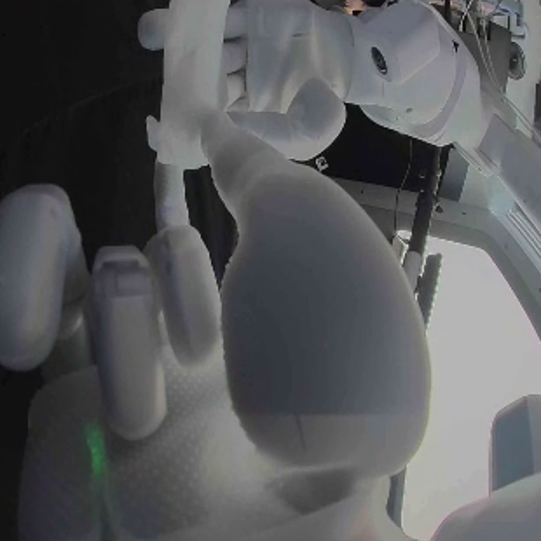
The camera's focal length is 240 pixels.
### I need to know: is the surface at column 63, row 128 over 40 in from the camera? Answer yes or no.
No

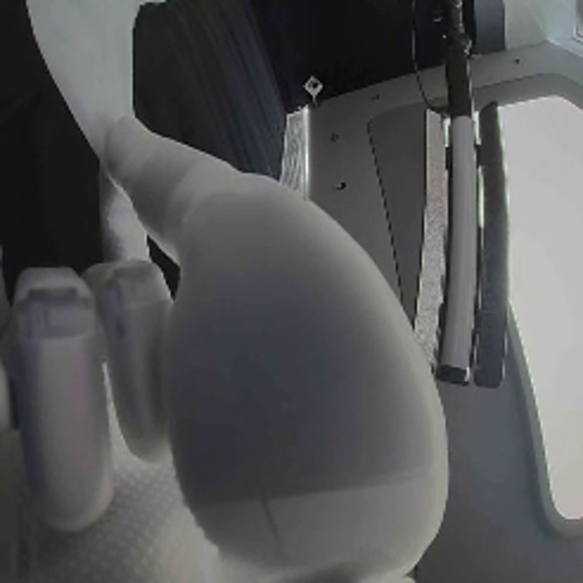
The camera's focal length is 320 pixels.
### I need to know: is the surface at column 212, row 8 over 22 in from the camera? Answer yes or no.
Yes

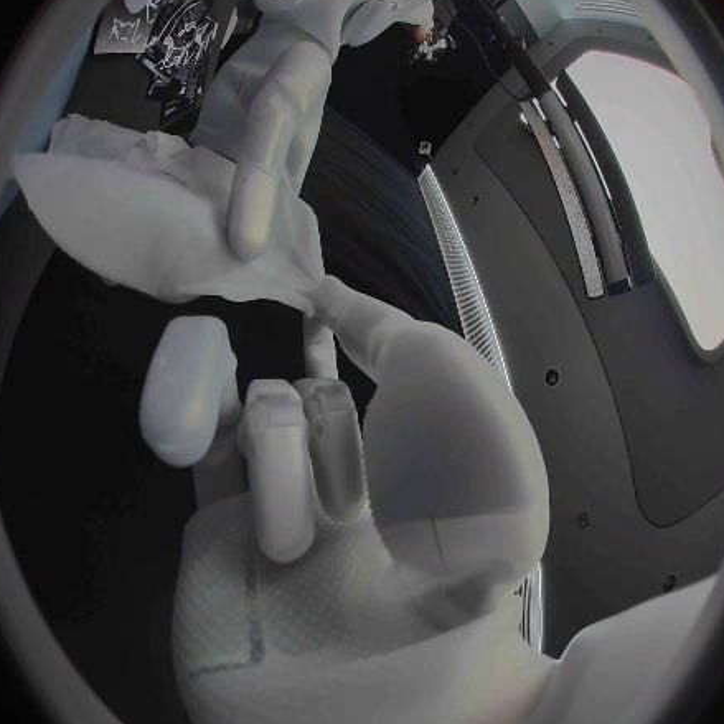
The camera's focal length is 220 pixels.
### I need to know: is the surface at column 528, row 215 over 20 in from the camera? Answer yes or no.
Yes

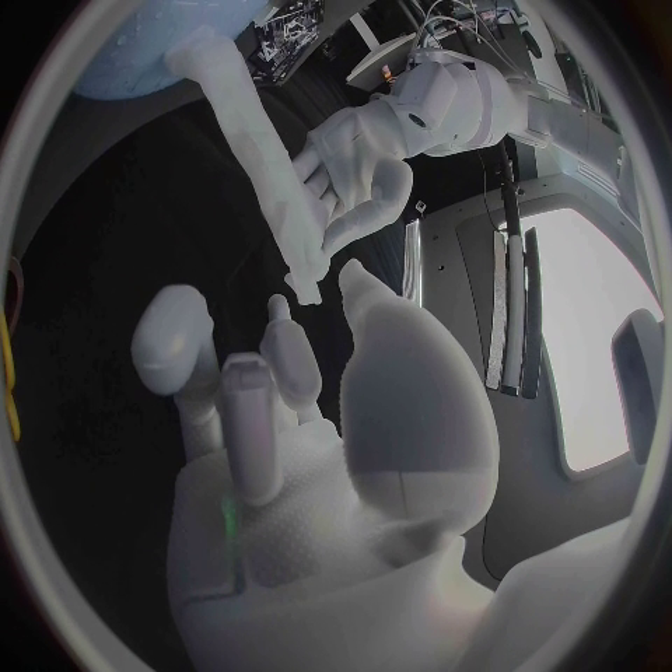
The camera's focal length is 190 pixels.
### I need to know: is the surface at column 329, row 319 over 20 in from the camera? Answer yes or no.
Yes

